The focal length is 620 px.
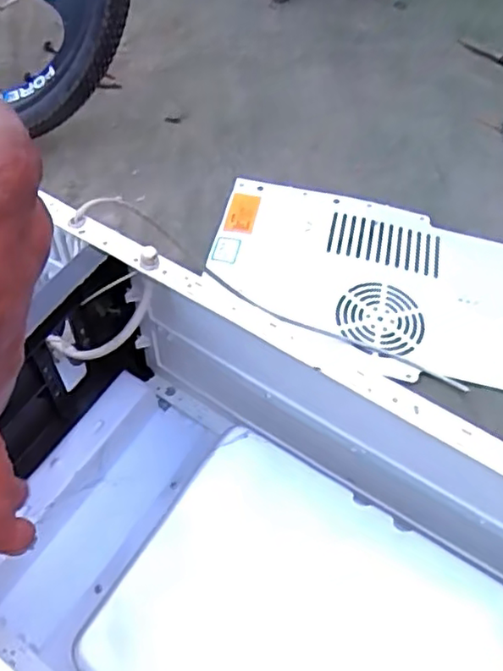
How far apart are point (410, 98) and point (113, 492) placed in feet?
2.623

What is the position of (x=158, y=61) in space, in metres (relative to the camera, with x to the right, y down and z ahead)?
(-0.164, -0.486, 1.060)

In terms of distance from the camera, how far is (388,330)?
32.23 inches

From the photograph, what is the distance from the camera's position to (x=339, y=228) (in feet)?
2.962

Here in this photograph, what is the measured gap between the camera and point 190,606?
19.13 inches

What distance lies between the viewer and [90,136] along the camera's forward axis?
106.0 cm

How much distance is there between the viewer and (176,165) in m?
0.983

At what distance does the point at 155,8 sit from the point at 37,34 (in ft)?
0.755

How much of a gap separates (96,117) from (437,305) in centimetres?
67.9

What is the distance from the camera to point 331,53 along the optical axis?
1.094 meters

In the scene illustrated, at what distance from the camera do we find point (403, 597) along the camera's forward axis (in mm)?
489

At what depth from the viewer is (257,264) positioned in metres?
0.867

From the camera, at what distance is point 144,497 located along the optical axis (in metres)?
0.630

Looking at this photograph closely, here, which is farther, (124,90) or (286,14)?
(286,14)

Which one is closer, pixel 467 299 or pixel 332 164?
pixel 467 299

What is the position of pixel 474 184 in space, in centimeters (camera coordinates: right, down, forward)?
(34.2, -23.4, 95.3)

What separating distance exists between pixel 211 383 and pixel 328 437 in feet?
0.464

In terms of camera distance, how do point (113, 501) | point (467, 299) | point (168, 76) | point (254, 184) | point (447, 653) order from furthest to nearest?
point (168, 76), point (254, 184), point (467, 299), point (113, 501), point (447, 653)

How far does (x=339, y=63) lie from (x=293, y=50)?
99 millimetres

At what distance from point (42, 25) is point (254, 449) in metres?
0.919

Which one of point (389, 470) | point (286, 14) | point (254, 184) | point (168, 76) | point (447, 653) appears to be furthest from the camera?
point (286, 14)

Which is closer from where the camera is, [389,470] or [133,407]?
[389,470]

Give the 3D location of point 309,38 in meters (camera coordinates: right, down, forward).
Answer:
(0.108, -0.553, 1.119)
